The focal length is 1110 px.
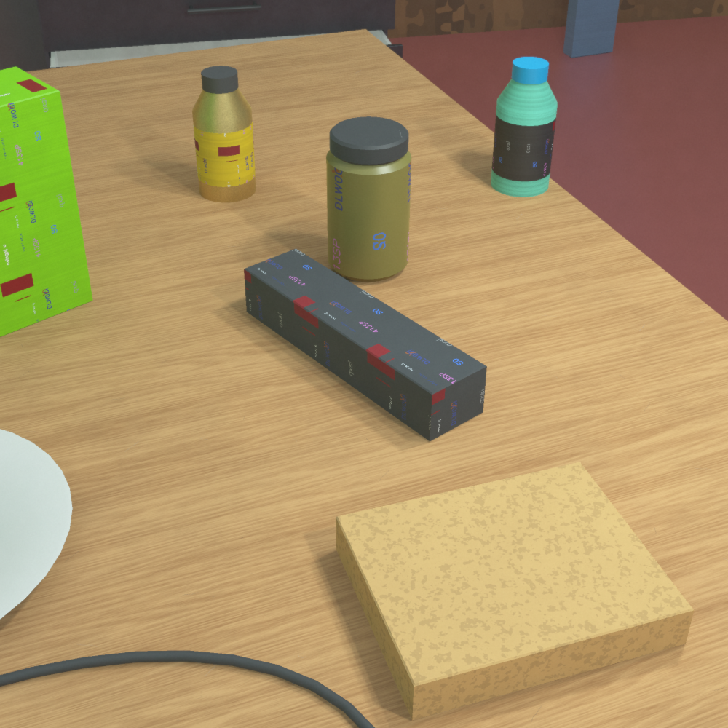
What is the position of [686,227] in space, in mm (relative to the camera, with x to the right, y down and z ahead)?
(715, -303, 2466)

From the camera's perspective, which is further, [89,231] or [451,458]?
[89,231]

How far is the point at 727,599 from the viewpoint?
583 millimetres

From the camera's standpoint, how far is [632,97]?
3098 millimetres

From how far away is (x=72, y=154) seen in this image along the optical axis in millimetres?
1039

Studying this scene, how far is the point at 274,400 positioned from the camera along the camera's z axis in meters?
0.725

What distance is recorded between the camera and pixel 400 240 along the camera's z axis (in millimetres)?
835

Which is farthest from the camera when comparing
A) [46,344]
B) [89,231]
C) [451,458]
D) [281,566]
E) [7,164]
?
[89,231]

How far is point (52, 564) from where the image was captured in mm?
580

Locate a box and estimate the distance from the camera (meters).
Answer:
[367,343], 0.713 meters

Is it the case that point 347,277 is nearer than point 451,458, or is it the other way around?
point 451,458

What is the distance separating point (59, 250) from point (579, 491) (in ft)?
1.329

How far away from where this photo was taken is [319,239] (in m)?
0.905

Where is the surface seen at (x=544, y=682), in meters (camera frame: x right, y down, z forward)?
(0.087, 0.154, 0.536)

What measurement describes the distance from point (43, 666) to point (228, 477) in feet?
0.538

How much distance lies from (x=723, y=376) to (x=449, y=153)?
39.4cm

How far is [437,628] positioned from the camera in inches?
20.96

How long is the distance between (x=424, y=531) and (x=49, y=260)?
0.359 m
